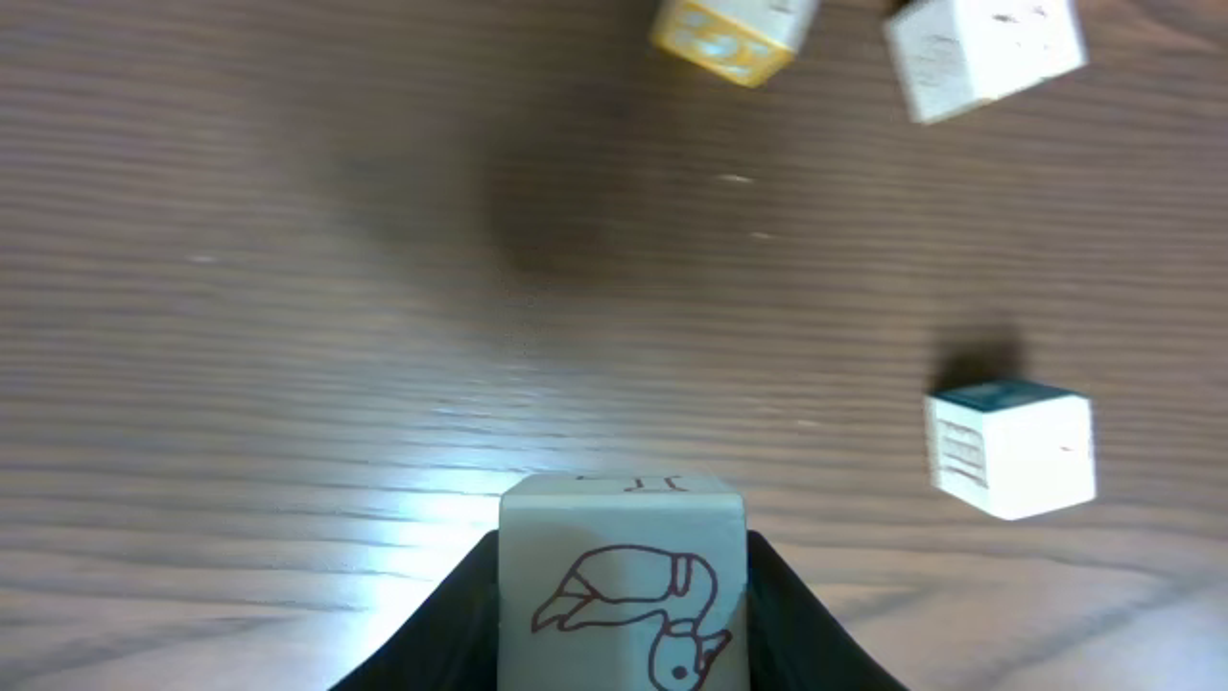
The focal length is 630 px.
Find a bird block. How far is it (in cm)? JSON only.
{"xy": [620, 546], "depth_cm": 7.6}
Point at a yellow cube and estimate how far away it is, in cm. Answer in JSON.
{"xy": [739, 37], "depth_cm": 15.2}
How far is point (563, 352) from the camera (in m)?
0.176
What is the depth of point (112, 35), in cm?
15.0
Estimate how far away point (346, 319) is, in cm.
16.6
